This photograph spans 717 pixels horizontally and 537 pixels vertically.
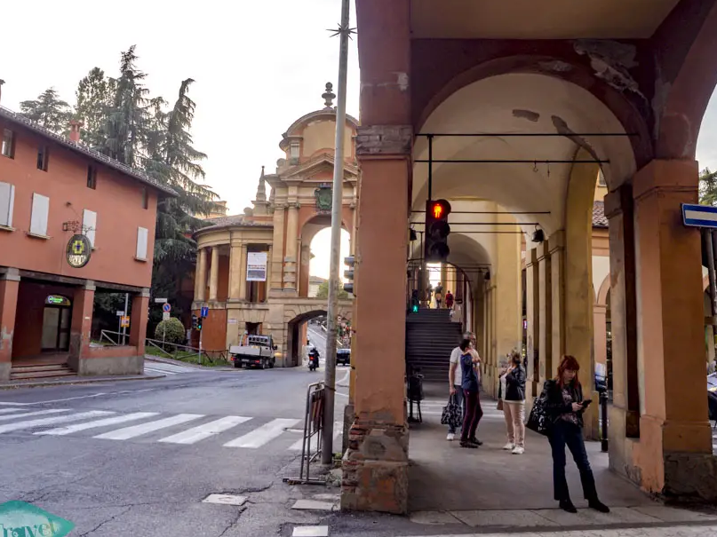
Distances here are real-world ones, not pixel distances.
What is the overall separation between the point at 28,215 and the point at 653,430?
73.1 feet

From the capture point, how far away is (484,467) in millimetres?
8525

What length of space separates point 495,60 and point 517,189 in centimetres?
619

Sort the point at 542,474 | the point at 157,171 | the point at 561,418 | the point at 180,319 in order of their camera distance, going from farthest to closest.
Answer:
1. the point at 180,319
2. the point at 157,171
3. the point at 542,474
4. the point at 561,418

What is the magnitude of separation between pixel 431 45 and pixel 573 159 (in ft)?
15.6

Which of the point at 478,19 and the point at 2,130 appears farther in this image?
the point at 2,130

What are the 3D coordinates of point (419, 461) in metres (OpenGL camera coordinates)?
(0.85, -2.68, -8.91)

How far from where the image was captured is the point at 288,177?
149 feet

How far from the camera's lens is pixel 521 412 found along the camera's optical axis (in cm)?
992

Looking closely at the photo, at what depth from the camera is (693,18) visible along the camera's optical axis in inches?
267

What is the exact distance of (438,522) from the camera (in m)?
5.91

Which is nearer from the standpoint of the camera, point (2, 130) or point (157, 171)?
point (2, 130)

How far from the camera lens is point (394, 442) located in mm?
6329

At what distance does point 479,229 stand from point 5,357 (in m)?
16.8

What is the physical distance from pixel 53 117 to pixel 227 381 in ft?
101

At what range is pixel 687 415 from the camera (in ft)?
22.3

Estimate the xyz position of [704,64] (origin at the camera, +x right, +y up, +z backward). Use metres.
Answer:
(3.73, 2.21, -6.86)

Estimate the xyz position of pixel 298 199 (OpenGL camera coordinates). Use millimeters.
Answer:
(-4361, 5070, -45793)

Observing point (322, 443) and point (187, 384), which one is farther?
point (187, 384)

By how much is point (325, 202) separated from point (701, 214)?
7.53 m

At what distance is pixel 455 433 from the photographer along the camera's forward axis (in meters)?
11.5

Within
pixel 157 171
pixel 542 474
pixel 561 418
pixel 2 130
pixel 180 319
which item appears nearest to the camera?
pixel 561 418

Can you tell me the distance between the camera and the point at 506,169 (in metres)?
12.9
